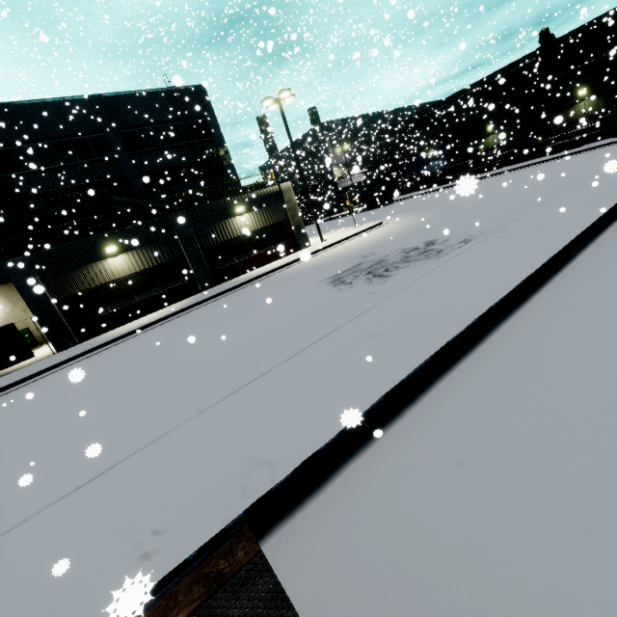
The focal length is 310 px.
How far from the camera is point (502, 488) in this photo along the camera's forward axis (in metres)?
3.05

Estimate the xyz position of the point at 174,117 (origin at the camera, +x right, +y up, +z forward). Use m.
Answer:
(-10.98, 15.74, 25.38)

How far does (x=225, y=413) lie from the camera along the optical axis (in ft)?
16.9

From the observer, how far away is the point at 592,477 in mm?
2879

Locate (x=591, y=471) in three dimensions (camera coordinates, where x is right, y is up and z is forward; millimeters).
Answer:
(2687, -1552, 2930)

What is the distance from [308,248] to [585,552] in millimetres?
21304

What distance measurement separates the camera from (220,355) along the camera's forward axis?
8.57 metres

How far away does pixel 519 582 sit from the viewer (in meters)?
2.37

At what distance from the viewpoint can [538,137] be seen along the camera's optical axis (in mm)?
31516

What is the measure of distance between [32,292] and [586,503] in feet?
67.6

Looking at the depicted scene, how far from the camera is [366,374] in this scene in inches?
191

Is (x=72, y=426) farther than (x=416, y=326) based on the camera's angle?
Yes

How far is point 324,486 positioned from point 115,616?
9.68ft

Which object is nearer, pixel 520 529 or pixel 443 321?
pixel 520 529

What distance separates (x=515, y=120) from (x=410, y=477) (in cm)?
4181

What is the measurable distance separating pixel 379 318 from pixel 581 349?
3.32 m

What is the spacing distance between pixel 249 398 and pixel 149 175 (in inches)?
1013

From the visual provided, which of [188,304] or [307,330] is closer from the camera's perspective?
[307,330]

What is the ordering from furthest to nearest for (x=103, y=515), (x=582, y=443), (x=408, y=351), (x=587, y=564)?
(x=408, y=351) > (x=103, y=515) > (x=582, y=443) > (x=587, y=564)

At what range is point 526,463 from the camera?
10.5 feet

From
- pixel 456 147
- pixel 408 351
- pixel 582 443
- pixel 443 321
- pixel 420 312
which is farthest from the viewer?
pixel 456 147

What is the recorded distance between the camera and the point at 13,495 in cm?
541

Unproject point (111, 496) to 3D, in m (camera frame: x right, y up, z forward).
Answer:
(-2.64, -2.51, 4.13)
